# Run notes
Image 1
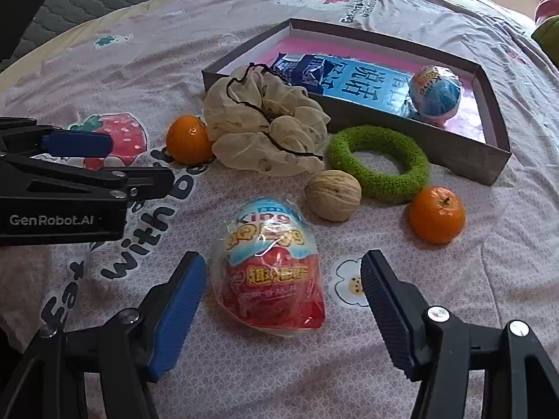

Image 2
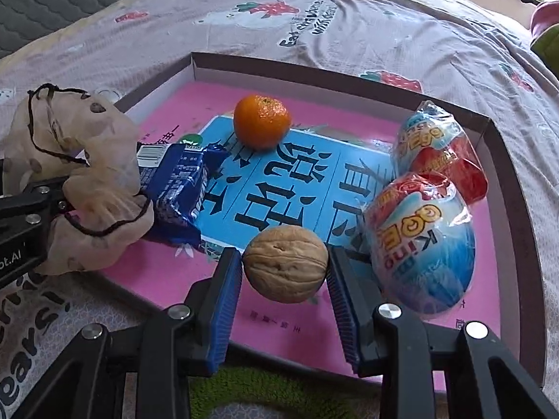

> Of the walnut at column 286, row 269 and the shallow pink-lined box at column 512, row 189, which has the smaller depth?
walnut
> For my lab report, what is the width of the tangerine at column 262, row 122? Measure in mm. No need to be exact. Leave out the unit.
40
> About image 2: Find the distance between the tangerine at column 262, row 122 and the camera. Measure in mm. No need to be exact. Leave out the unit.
195
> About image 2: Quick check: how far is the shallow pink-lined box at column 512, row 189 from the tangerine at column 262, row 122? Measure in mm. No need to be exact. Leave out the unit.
181
